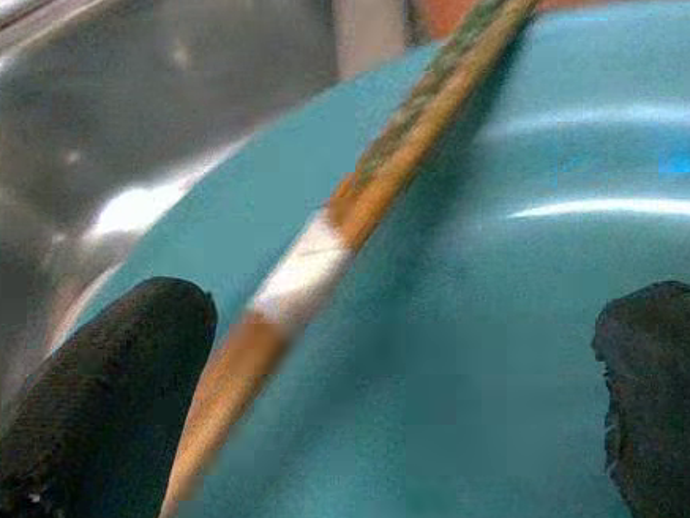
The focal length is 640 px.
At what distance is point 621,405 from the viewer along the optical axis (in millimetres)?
94

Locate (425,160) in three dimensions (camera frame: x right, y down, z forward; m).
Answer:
(0.018, -0.022, 0.138)

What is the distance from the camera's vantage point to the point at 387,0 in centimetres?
25.0

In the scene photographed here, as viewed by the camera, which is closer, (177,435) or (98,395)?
(98,395)

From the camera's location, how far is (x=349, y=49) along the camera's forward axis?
0.800ft

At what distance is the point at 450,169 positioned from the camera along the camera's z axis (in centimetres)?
15.1

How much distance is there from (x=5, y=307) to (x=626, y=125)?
0.46 metres

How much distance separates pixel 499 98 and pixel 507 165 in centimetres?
1.6

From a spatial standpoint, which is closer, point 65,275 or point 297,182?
point 297,182

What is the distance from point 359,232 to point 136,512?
72 millimetres

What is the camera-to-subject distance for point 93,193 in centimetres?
49.2

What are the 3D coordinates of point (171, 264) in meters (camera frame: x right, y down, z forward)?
(-0.043, 0.001, 0.157)

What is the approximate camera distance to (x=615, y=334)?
0.306 ft

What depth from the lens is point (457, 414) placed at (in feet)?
0.43

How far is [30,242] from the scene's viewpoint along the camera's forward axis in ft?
1.60

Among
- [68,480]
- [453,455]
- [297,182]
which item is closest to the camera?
[68,480]

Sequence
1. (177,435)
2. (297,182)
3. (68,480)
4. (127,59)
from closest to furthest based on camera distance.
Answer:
(68,480) → (177,435) → (297,182) → (127,59)

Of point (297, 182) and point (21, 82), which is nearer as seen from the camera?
point (297, 182)

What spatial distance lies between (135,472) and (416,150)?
0.290 ft

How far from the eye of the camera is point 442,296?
0.15 metres

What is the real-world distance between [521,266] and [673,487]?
0.220 ft

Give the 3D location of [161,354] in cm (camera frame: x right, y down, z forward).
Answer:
(-2.4, 1.2, 8.4)

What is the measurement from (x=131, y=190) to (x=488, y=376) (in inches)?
16.45
